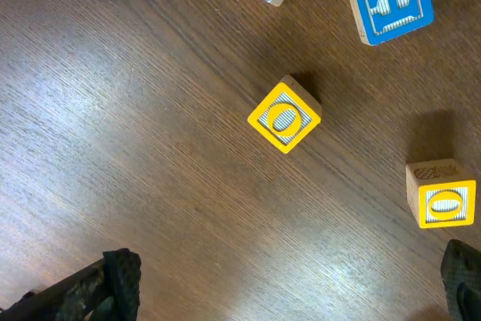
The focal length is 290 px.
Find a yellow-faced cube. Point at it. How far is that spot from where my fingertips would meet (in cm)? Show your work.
Where the fingertips would meet: pixel (278, 263), depth ≈ 9.5 cm
Yellow-faced cube: pixel (284, 117), depth ≈ 15.9 cm
Forward = object depth - fingertip depth = 15.9 - 9.5 = 6.4 cm
Right of the fingertips ≈ 0.3 cm
Down from the fingertips ≈ -5.8 cm
Total distance = √(forward² + right² + down²) = √(6.4² + 0.3² + (-5.8)²) = 8.6 cm
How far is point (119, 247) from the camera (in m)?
0.26
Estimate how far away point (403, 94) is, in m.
0.17
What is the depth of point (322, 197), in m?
0.21
